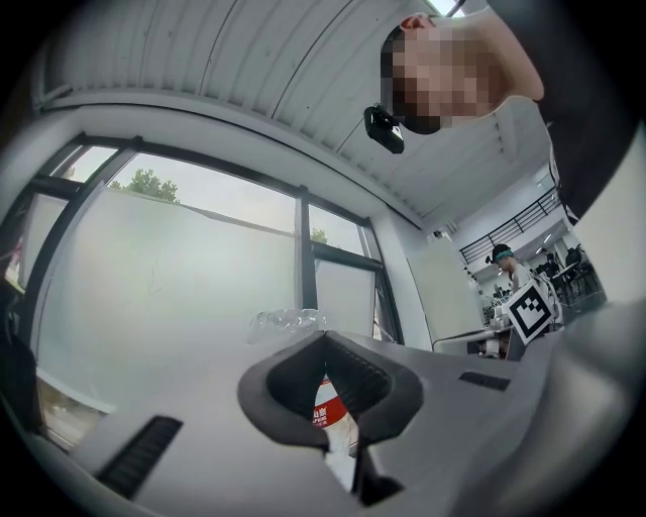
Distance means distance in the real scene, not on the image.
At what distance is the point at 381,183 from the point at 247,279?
1803 millimetres

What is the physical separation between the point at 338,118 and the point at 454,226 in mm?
4665

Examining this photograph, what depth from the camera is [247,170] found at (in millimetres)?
1138

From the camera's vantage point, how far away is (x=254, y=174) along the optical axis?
117.2 cm

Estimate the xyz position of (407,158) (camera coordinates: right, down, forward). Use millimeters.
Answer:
(948, -1135, 1445)

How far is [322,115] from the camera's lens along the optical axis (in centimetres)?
106.3

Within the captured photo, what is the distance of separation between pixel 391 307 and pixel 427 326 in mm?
379

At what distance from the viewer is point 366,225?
6.048 ft

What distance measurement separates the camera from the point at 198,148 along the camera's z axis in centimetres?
87.0

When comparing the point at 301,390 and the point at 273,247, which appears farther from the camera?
the point at 273,247

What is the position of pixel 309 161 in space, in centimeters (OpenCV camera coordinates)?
(-13.3, -83.1, 119.1)

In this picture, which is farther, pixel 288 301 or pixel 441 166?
pixel 441 166

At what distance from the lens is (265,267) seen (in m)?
0.935

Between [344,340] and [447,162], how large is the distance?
2.393m

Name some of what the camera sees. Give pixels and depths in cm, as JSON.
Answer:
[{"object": "bottle", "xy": [287, 321], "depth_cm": 31.0}]

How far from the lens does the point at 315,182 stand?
54.04 inches

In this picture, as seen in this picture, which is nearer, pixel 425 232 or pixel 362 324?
pixel 362 324

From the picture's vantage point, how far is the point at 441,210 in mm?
2073
